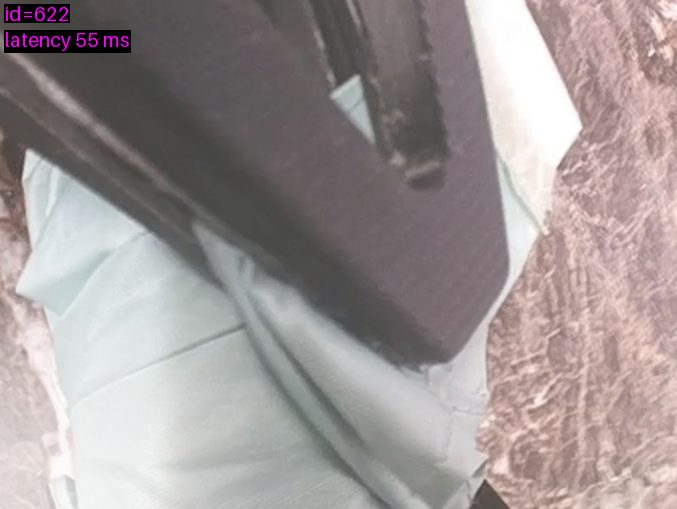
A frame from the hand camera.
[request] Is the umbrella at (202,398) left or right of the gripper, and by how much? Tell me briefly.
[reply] Best guess: 0.7 cm left.
